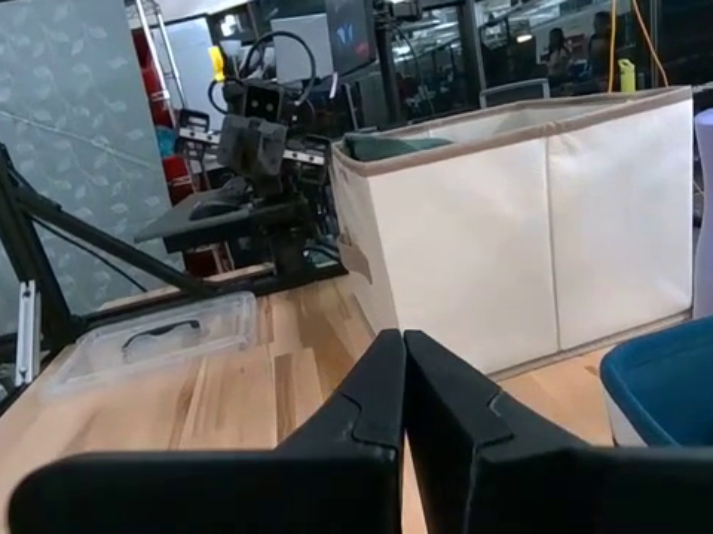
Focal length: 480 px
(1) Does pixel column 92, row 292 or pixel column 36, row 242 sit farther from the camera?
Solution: Pixel column 92, row 292.
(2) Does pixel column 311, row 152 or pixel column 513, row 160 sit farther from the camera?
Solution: Pixel column 311, row 152.
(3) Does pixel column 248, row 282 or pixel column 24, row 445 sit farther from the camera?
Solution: Pixel column 248, row 282.
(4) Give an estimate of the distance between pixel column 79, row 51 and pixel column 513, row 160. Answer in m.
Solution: Around 2.538 m.
